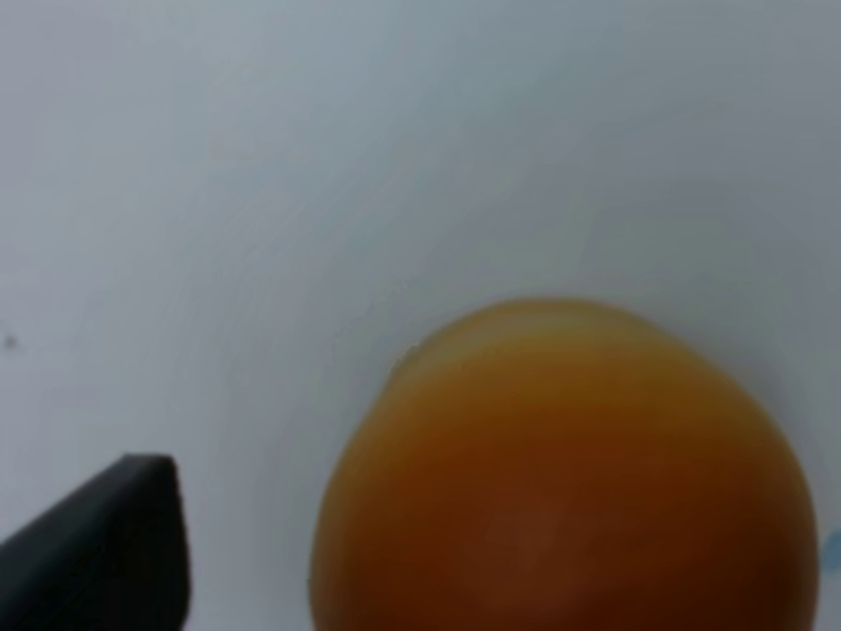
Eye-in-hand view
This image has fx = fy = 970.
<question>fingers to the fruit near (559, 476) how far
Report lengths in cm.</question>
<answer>0.4</answer>
